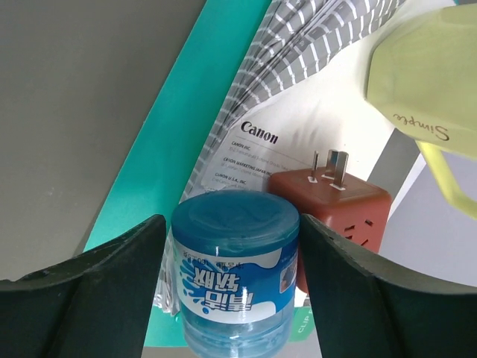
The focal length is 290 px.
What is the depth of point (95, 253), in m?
0.09
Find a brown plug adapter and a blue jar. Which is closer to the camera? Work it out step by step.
Brown plug adapter: pixel (350, 205), depth ≈ 15.3 cm
Blue jar: pixel (235, 236), depth ≈ 12.1 cm
Compare the depths: 12.1 < 15.3
Closer to the camera: blue jar
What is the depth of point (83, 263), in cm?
8.5
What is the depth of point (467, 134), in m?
0.14
